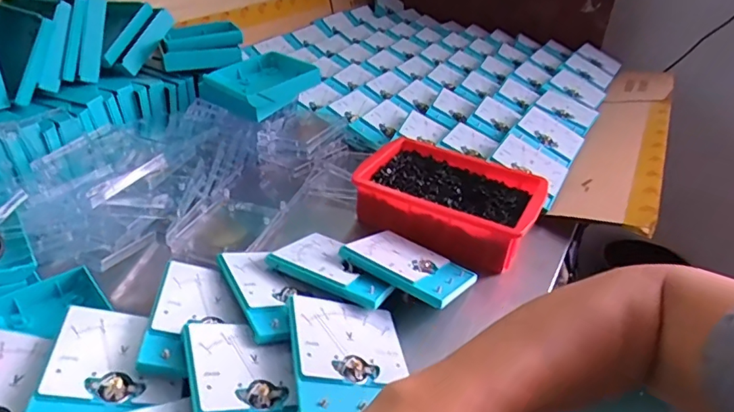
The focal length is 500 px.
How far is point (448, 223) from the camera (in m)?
0.57
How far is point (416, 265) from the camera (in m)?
0.49
